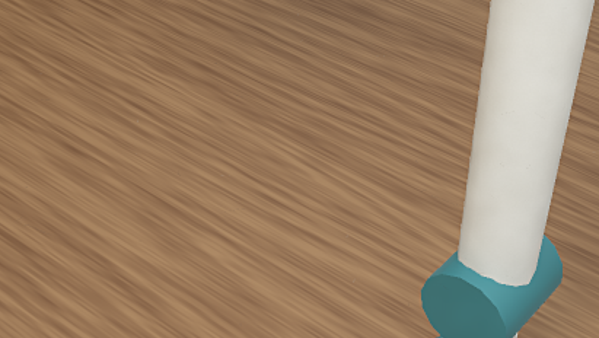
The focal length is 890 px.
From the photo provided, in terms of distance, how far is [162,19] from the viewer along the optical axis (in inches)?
39.49

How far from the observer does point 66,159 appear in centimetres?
82.1

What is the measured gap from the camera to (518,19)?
40.7cm

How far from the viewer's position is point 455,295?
20.37 inches

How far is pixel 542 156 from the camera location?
0.451 metres

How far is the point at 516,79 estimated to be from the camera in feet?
1.392
